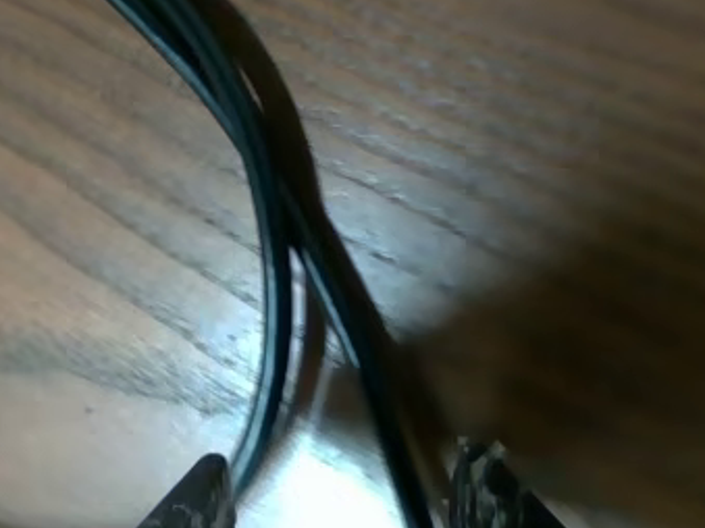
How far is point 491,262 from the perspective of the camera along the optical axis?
98mm

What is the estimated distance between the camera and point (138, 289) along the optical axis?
118mm

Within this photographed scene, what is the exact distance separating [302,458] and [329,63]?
0.064 m

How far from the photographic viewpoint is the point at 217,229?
0.366 ft

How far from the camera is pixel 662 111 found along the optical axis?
0.290 feet

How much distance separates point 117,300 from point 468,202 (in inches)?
2.56

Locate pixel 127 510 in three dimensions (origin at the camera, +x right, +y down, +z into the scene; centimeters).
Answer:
(-4.3, 4.7, 12.7)

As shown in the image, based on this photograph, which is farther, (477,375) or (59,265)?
(59,265)

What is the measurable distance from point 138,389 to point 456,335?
2.35 inches

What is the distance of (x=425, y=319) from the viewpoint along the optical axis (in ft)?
0.337

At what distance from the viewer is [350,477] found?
0.111 m

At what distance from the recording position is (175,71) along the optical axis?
0.110 meters

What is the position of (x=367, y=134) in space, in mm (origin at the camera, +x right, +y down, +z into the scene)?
(2, -19, 101)

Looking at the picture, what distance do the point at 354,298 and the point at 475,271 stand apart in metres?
0.019

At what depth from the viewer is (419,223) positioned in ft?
0.330

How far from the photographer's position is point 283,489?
4.54 inches

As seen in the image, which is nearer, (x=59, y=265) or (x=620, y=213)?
(x=620, y=213)

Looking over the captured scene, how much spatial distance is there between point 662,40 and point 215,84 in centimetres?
6.3

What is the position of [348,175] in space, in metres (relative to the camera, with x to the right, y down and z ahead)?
(-0.001, -0.013, 0.103)

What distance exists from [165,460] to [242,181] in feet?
0.177
